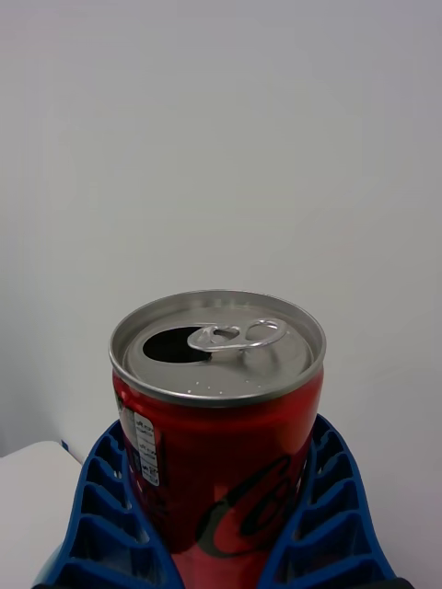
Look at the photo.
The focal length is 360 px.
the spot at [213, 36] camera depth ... 303 mm.
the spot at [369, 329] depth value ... 263 mm.
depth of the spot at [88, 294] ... 518 mm.
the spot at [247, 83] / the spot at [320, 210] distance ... 122 mm.
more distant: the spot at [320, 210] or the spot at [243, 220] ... The spot at [243, 220].
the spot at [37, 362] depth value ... 702 mm.
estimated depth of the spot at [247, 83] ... 291 mm.
